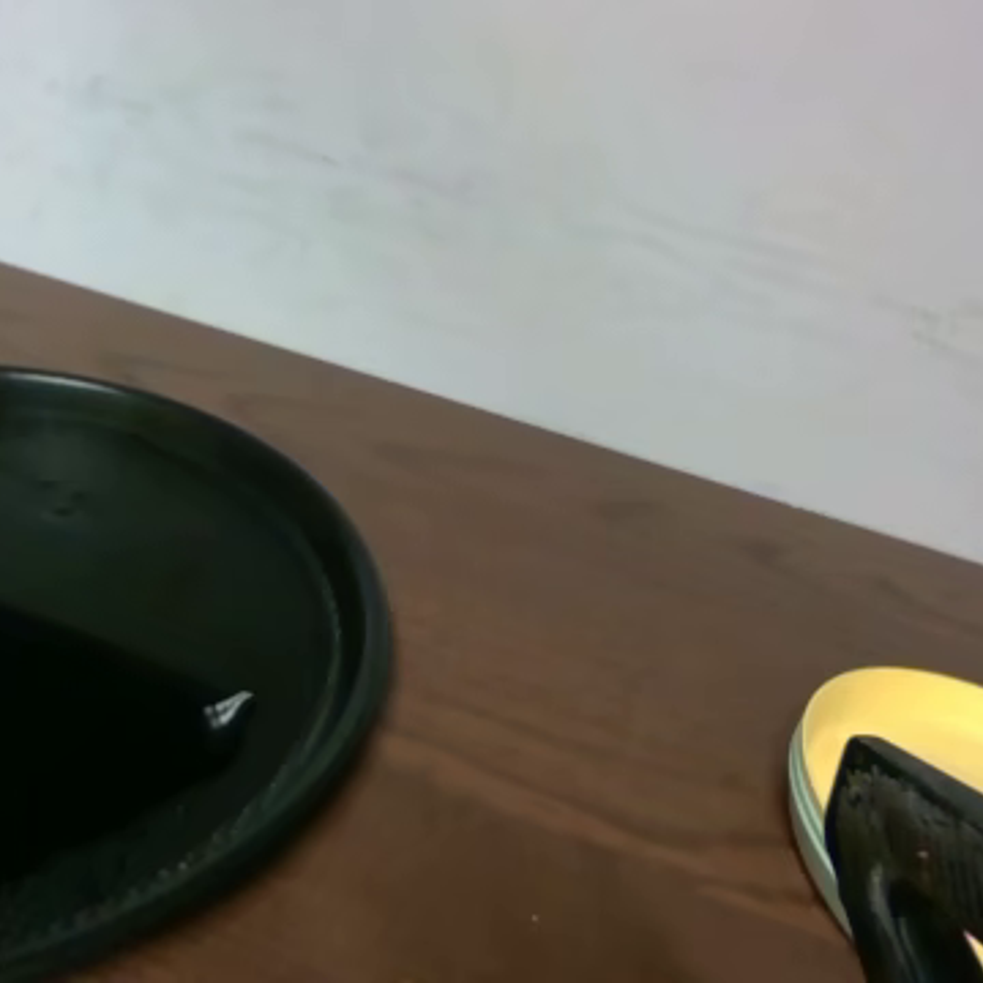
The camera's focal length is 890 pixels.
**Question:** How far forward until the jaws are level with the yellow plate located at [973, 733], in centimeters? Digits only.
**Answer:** 23.7

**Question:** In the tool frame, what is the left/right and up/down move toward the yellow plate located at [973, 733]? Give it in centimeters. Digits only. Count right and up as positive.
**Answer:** (+26.0, -18.8)

